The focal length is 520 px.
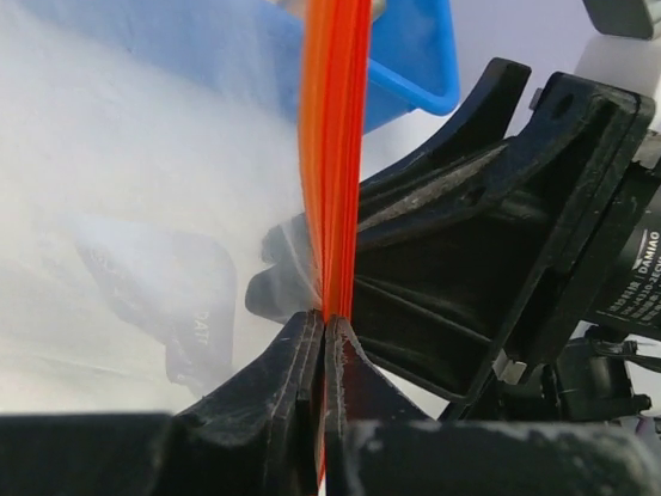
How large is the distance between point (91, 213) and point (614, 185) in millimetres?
340

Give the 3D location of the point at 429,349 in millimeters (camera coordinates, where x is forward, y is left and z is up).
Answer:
(167, -32, -33)

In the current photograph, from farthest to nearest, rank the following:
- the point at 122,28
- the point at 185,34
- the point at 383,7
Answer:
the point at 383,7 → the point at 185,34 → the point at 122,28

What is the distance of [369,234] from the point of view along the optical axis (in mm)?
161

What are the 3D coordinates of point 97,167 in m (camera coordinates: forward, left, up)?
(0.386, 0.171, 0.059)

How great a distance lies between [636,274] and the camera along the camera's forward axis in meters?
0.162

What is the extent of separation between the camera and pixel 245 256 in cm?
43.3

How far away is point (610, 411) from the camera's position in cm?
45.1

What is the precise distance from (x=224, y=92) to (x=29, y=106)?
16.4 centimetres

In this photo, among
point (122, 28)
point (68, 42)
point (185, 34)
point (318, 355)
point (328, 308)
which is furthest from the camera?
point (185, 34)

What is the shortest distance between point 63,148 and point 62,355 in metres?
0.148

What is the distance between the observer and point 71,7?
418 mm

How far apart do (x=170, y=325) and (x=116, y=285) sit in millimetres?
47

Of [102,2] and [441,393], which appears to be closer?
[441,393]

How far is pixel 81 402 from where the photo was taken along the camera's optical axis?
325 mm

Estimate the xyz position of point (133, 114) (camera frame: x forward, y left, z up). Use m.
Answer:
(0.418, 0.157, 0.106)

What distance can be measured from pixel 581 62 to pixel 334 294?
0.417 feet

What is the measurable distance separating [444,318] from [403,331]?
14 millimetres

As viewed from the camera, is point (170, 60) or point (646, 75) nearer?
point (646, 75)

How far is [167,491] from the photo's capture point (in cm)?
3.6

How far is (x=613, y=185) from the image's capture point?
0.135 metres

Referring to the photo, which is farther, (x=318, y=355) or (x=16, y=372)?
(x=16, y=372)

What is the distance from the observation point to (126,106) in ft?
1.367
